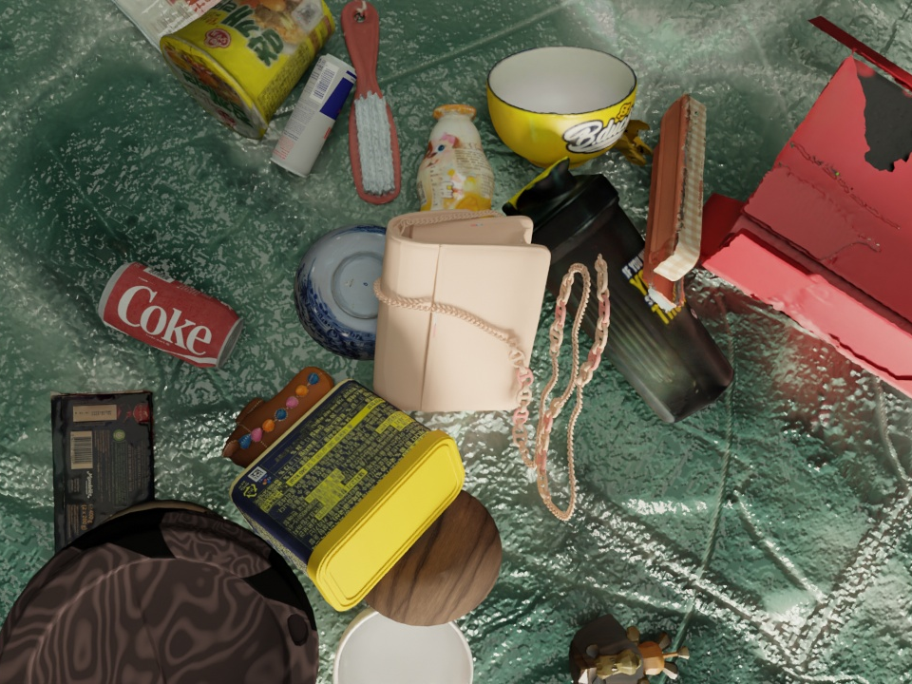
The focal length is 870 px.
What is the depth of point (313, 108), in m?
0.674
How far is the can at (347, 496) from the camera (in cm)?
63.4
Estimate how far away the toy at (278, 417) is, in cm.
65.1
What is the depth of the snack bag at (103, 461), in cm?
67.1
